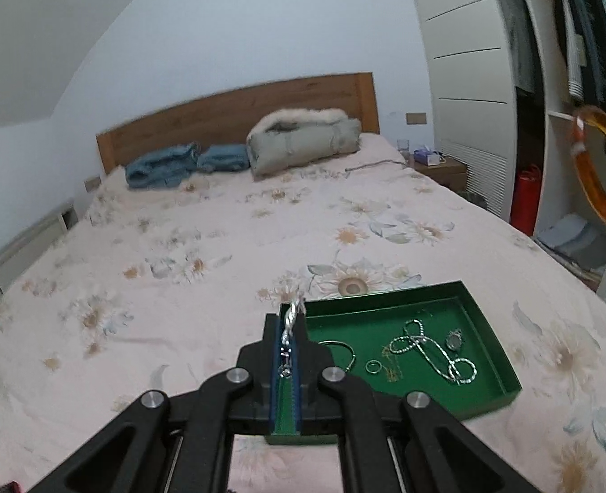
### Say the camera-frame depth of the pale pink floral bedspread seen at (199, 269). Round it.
The distance between the lens and the pale pink floral bedspread seen at (199, 269) is 24 inches.

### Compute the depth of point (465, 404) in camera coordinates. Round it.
Measured from the camera, point (465, 404) is 10 inches away.

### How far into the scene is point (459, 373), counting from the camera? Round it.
Point (459, 373) is at a depth of 11 inches.

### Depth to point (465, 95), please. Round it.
Point (465, 95) is at a depth of 50 inches.

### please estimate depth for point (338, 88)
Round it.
Point (338, 88) appears at a camera distance of 58 inches.

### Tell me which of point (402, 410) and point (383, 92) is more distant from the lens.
In this photo, of point (402, 410) and point (383, 92), the more distant one is point (383, 92).

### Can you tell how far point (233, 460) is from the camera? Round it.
Point (233, 460) has a depth from the camera of 9 inches.

